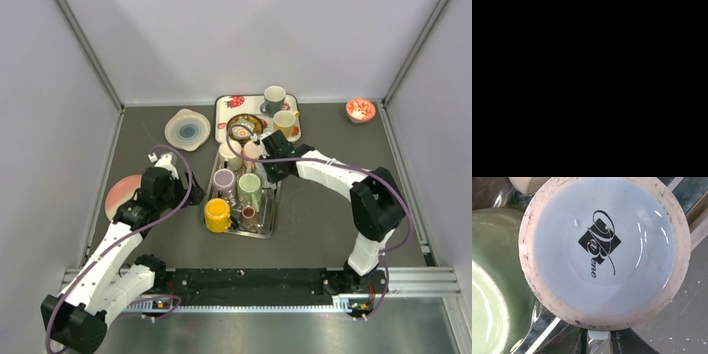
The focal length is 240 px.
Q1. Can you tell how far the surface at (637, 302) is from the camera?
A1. 9.4 centimeters.

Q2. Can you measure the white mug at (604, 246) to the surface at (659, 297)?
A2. approx 3.0 centimeters

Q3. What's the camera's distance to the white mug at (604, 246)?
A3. Somewhere near 9.6 centimeters.

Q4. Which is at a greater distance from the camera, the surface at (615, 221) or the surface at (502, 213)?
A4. The surface at (502, 213) is further.

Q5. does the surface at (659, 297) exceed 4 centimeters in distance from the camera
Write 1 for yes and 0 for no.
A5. 1

